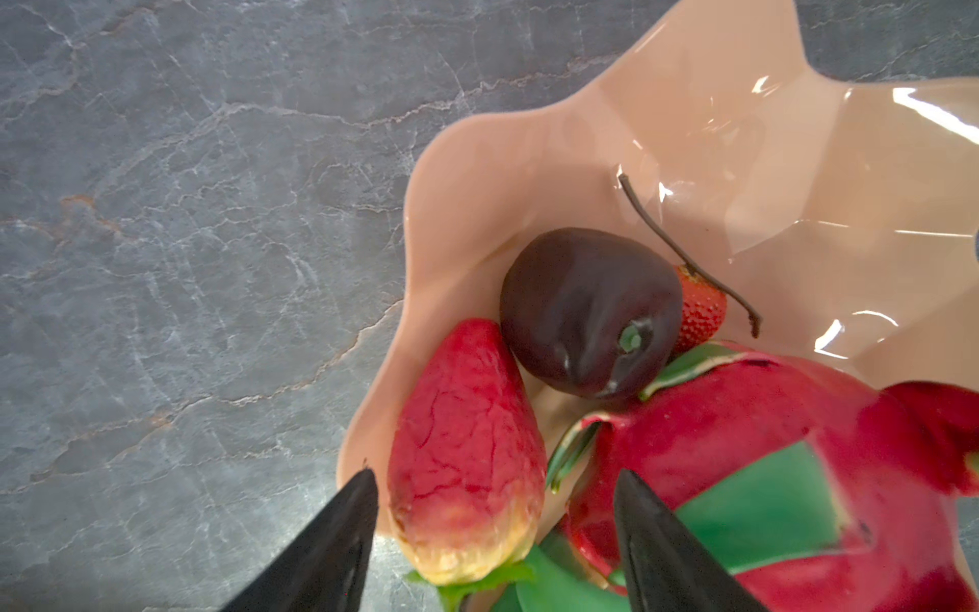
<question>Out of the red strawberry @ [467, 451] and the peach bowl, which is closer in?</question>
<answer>Closer: the red strawberry</answer>
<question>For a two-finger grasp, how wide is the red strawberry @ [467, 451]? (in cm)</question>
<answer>I'd estimate 4.6 centimeters.</answer>
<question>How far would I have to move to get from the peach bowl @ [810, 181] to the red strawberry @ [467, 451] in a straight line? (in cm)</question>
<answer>That's roughly 17.6 centimeters.</answer>
